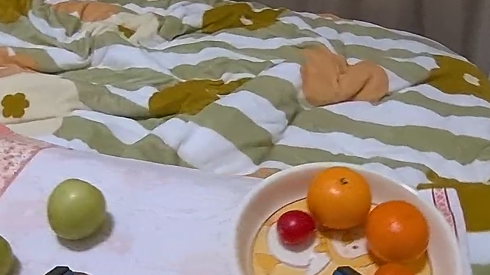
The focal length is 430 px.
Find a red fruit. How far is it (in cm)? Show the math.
Position in the image: (294, 225)
Edges: (277, 232), (314, 223)
Span in the image = √((314 - 277)² + (232 - 223)²) = 38 px
Actual span ≈ 3.3 cm
Distance from the camera = focal length × actual span / span in the image = 430 × 3.3 / 38 = 37.3 cm
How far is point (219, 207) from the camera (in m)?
0.41
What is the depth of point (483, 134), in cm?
75.0
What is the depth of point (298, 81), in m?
0.86
